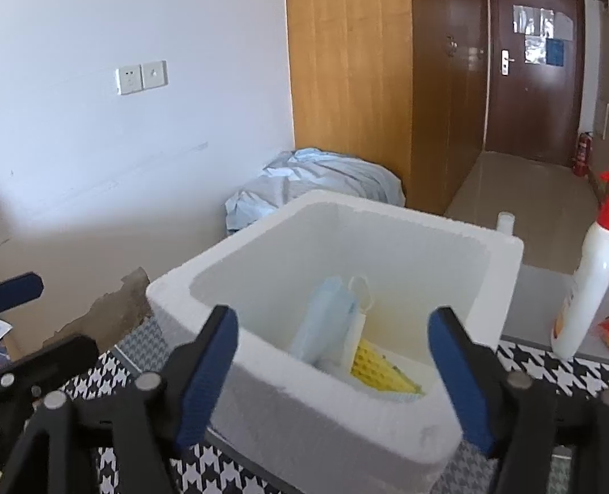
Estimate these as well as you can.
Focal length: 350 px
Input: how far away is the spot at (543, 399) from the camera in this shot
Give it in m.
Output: 0.061 meters
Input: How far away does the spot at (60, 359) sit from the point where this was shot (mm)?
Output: 118 millimeters
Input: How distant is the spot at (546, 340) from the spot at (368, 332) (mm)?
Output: 212 millimeters
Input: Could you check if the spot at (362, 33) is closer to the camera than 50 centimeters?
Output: No
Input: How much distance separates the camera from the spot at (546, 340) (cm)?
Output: 31.2 centimeters
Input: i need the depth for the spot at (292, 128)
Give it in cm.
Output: 161.0 centimeters
